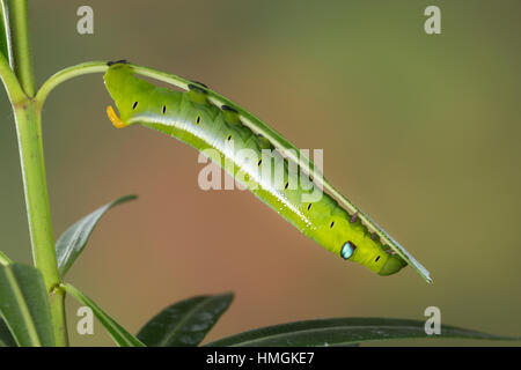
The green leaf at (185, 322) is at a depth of 18 cm.
